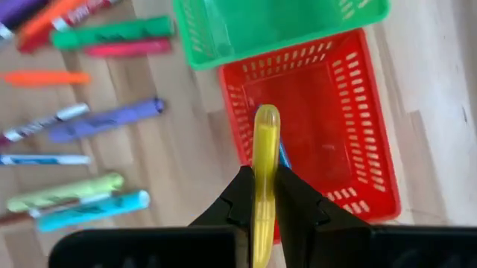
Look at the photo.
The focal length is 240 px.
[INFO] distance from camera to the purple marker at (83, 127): 24cm
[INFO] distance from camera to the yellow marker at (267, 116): 10cm
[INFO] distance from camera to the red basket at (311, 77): 24cm
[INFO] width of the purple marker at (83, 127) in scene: 2cm
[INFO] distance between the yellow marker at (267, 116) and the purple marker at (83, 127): 22cm
